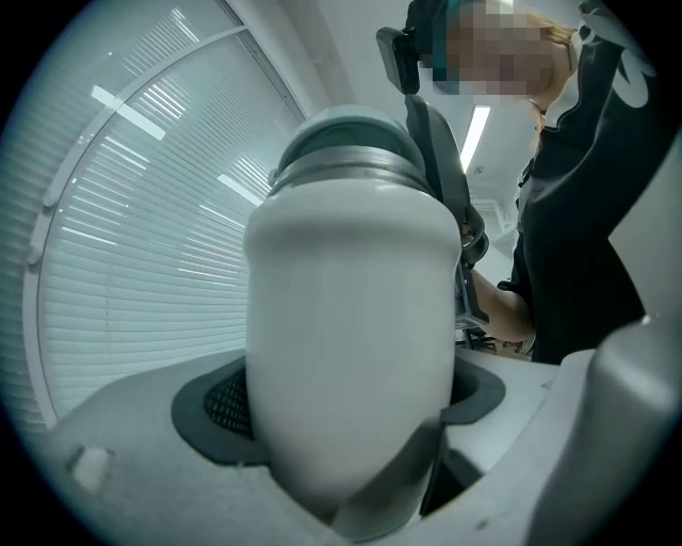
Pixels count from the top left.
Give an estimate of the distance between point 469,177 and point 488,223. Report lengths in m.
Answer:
I get 1.07 m.
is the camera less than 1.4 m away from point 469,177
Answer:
No
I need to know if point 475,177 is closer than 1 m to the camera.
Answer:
No
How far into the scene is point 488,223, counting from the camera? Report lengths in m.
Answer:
Looks like 2.66 m.
